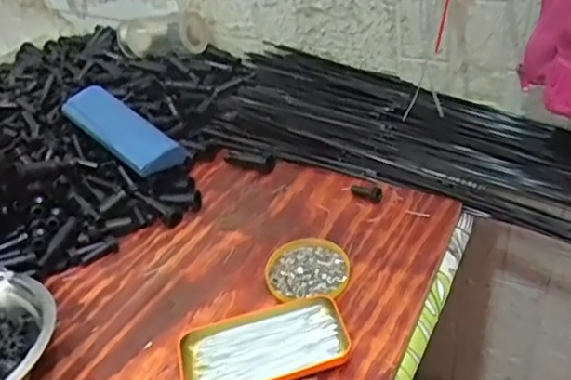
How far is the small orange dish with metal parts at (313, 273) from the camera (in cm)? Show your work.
Edges: (264, 270), (350, 270)
Real span ≈ 8.7 cm
Apparent span = 350 - 264 = 86 px
Focal length ≈ 590 px
Depth = focal length · real span / apparent span = 590 · 8.7 / 86 = 59.7 cm
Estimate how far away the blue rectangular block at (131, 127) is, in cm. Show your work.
Edges: (75, 94), (170, 167)
Real span ≈ 14.7 cm
Apparent span = √((170 - 75)² + (167 - 94)²) = 120 px
Depth = focal length · real span / apparent span = 590 · 14.7 / 120 = 72.3 cm
